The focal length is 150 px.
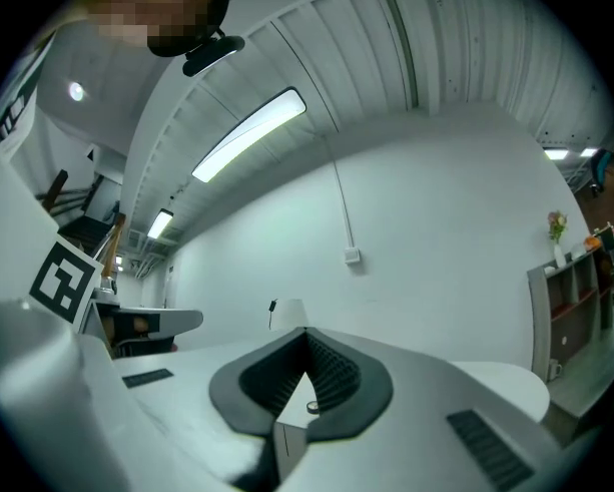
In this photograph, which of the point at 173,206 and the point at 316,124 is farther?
the point at 173,206

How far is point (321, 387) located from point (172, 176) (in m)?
2.42

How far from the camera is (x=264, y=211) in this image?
54.94 inches

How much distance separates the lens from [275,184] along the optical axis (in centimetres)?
145.0

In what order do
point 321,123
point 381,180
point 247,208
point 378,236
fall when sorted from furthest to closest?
point 247,208 → point 321,123 → point 381,180 → point 378,236

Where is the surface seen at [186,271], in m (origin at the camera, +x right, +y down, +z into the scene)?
(-1.909, 0.385, 2.013)

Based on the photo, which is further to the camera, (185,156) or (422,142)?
(185,156)

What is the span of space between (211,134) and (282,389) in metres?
1.83

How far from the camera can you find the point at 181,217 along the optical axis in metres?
2.27

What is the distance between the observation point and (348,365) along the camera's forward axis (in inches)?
2.42

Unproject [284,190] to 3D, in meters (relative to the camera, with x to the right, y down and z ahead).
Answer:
(-0.202, -0.509, 1.349)

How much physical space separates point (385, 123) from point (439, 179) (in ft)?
2.45

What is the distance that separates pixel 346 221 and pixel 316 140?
103.4 cm

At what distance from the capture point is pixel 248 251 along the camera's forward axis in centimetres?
134.0

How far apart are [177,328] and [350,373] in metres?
0.21

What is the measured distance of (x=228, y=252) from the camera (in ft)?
4.94

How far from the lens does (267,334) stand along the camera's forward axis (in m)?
0.97

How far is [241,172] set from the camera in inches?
65.90

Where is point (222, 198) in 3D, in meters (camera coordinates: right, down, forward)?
(-1.234, -0.701, 2.017)

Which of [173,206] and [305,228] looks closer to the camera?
[305,228]

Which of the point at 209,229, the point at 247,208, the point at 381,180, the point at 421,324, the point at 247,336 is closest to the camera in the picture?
the point at 421,324

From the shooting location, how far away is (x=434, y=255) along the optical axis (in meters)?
0.65

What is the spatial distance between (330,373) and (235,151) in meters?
1.42
